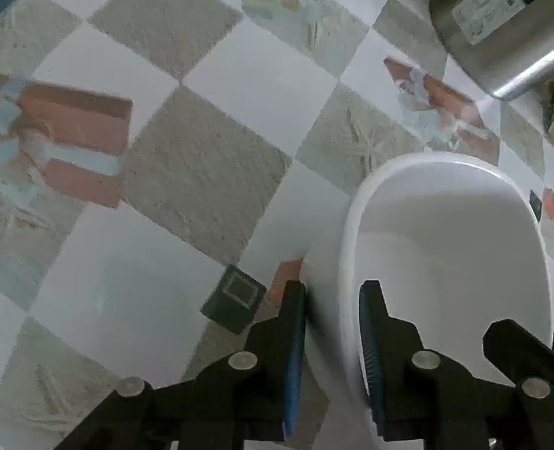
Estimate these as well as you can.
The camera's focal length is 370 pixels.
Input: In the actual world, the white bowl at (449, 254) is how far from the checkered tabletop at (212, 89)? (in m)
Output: Approximately 0.143 meters.
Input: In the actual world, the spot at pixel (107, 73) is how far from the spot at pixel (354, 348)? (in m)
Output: Approximately 0.155 meters.
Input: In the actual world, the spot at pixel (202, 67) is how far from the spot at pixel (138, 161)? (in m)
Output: Approximately 0.059 meters.
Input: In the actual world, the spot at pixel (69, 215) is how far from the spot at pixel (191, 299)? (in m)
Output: Approximately 0.062 meters.
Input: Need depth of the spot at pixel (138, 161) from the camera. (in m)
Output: Approximately 0.147 meters.
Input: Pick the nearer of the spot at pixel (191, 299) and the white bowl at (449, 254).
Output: The spot at pixel (191, 299).
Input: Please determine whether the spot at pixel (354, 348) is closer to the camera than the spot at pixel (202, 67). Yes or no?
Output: Yes.
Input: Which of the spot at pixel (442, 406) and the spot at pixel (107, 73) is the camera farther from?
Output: The spot at pixel (107, 73).
